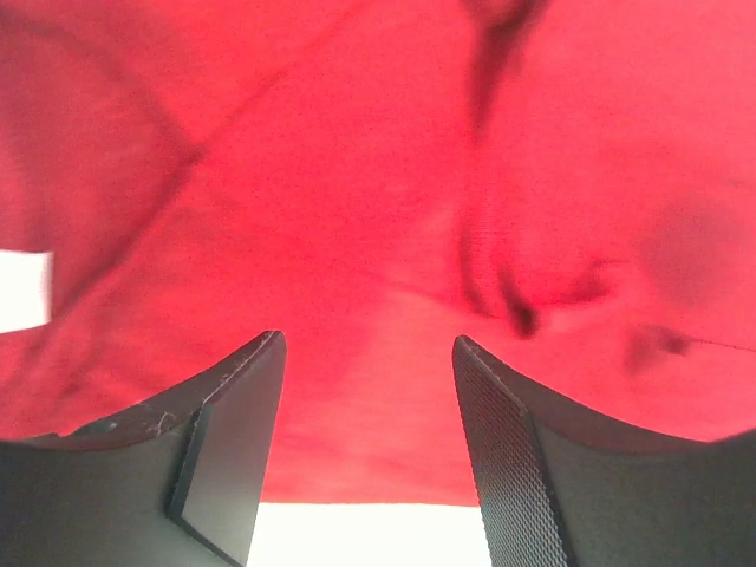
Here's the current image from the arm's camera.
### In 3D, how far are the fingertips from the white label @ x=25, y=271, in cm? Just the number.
11.6

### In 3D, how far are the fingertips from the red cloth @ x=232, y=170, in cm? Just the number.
7.6

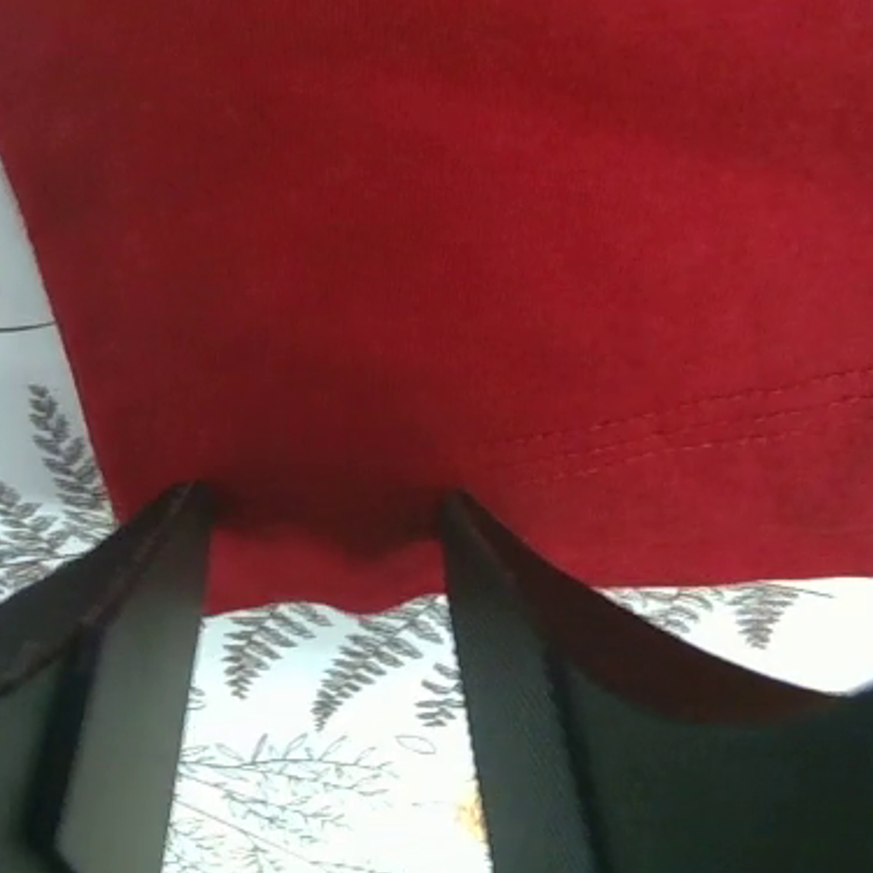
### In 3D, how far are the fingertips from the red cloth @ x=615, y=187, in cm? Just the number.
6.8

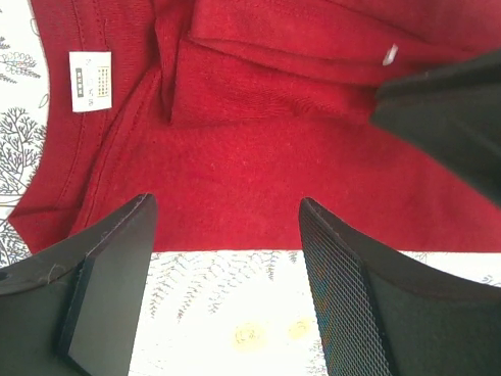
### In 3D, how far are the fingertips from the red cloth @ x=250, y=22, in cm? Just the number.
8.7

